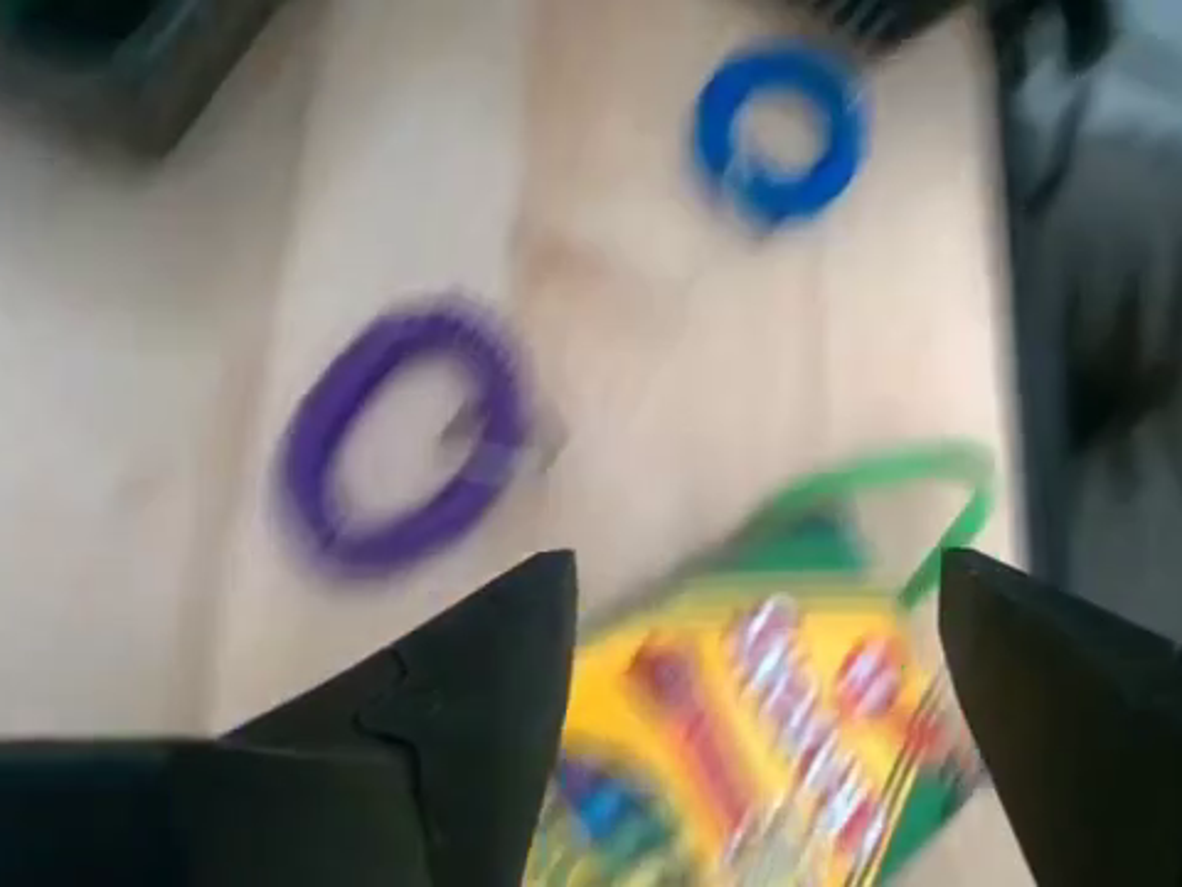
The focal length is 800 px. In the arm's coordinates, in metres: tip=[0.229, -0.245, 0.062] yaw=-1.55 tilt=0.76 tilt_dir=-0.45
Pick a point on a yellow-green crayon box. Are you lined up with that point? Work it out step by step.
Yellow-green crayon box: at (744, 715)
Spot straight below the gripper: (642, 623)
Offset right in the image: about 0.022 m
Offset up in the image: about -0.016 m
Image right, in the arm's axes = (cos(yaw), sin(yaw)) = (cos(-1.55), sin(-1.55)) = (0.021, -1.000)
Image up, in the arm's axes = (-sin(yaw), cos(yaw)) = (1.000, 0.021)
Move = offset right * image right + offset up * image up = 0.022 * (0.021, -1.000) + (-0.016) * (1.000, 0.021) = (-0.016, -0.022) m
New position = tip + move = (0.229, -0.245) + (-0.016, -0.022) = (0.213, -0.267) m
Length of the move = sqrt((-0.016)^2 + (-0.022)^2) = 0.027 m
Lined up (within 0.02 m)? 0.027 >= 0.02, so no
